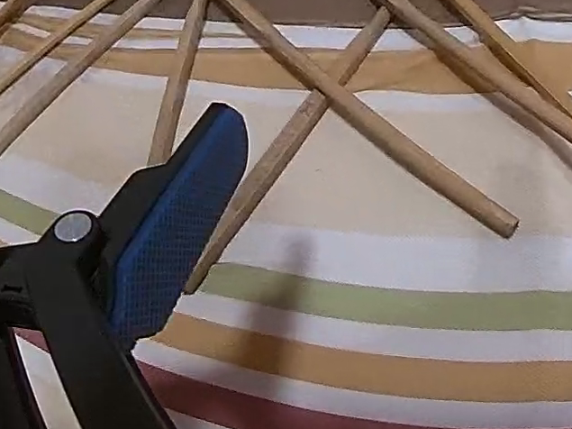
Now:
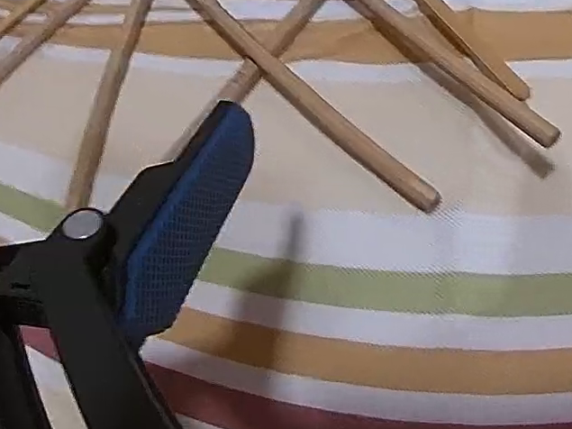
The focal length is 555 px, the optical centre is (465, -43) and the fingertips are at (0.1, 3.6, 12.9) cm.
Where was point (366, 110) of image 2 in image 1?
[439, 140]
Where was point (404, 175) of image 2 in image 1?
[484, 203]
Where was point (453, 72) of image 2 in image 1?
[522, 102]
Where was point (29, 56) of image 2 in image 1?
[74, 80]
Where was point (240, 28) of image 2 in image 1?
[302, 55]
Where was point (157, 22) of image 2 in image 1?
[211, 49]
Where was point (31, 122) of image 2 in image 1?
[78, 148]
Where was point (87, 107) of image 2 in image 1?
[147, 137]
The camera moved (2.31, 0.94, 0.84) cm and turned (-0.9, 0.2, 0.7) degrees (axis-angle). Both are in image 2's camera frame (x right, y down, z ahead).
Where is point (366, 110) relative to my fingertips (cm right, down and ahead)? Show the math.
In image 1: (439, 140)
Lens distortion: small
Without the rotation = (439, 140) rotated by (0.9, -0.2, -0.7) degrees = (439, 131)
Disparity in x = 439 - 366 = 73 px
Pixels from centre = 439 - 465 = -26 px
Depth = (focal length * move right - pixels from centre * move ahead) / disparity = (555 * 2.31 - (-26) * 0.84) / 73 = (1282.05 - (-21.84)) / 73 = 1303.89 / 73 = 17.9 cm
Right of the camera: about -3.3 cm
Down from the camera: about 5.1 cm
Offset = (right, down, depth) - fingertips = (-3.3, 5.1, 17.9) - (0.1, 3.6, 12.9) = (-3.4, 1.5, 5.0) cm
Is that point where the fingertips would close? no
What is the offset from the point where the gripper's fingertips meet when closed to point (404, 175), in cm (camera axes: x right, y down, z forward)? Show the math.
In image 1: (484, 203)
Lens distortion: significant, but it mostly cancels in the depth
Without the rotation = (484, 203) rotated by (0.9, -0.2, -0.7) degrees = (485, 192)
Disparity in x = 485 - 404 = 81 px
Pixels from centre = 485 - 465 = 20 px
Depth = (focal length * move right - pixels from centre * move ahead) / disparity = (555 * 2.31 - 20 * 0.84) / 81 = (1282.05 - 16.8) / 81 = 1265.25 / 81 = 15.6 cm
Right of the camera: about -1.8 cm
Down from the camera: about 6.5 cm
Offset = (right, down, depth) - fingertips = (-1.8, 6.5, 15.6) - (0.1, 3.6, 12.9) = (-1.9, 2.9, 2.7) cm
Is that point where the fingertips would close? no
